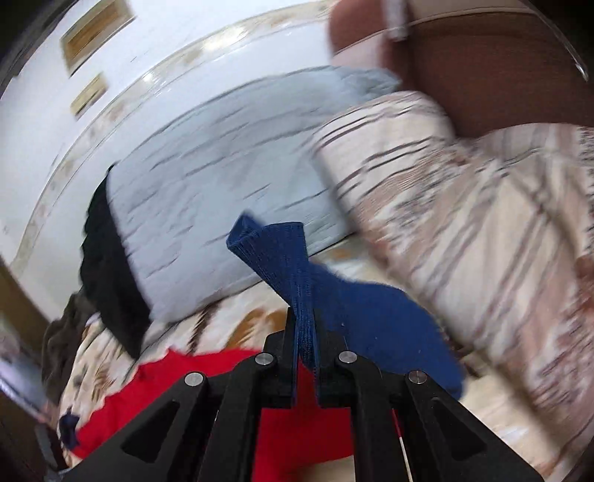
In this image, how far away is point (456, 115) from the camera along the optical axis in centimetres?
30.7

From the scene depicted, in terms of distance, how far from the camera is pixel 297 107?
0.336 m

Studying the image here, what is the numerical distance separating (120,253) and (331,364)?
467 millimetres

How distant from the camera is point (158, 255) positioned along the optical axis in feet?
1.092

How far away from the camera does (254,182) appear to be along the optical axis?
33.6 cm

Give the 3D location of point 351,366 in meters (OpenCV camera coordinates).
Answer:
(0.017, 0.039, 0.071)

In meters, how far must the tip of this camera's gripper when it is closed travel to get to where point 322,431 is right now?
0.122

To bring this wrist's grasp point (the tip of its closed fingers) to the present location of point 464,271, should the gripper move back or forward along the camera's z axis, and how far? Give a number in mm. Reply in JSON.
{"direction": "forward", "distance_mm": 47}

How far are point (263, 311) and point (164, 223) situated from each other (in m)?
0.221

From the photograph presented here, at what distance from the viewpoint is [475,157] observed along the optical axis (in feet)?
0.719

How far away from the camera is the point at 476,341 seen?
154 millimetres

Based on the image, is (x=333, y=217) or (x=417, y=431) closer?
(x=417, y=431)

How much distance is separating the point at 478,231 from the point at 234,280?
0.340 m

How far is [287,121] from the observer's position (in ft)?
1.106

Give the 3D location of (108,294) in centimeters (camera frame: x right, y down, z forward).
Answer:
(-38.0, 8.1, 32.7)

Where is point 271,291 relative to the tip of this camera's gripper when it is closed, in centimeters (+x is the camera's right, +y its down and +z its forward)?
(-4.6, 2.2, 21.1)

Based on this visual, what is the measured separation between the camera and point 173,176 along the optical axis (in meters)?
0.327

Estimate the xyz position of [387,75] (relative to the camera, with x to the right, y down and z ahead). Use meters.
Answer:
(0.174, -0.359, 0.332)

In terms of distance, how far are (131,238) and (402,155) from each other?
463 mm

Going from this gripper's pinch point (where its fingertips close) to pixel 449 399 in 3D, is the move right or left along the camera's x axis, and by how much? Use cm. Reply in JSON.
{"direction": "right", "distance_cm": 4.6}

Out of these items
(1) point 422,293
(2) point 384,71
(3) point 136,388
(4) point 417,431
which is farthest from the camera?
(2) point 384,71

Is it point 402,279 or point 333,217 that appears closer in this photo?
point 402,279

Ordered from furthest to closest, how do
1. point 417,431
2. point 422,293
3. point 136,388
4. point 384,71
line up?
point 384,71
point 136,388
point 422,293
point 417,431

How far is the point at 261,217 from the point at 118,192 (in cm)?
29.6

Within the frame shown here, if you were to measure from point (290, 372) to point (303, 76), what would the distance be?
17.70 inches

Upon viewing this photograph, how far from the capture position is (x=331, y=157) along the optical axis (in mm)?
308

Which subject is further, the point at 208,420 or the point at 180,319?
the point at 180,319
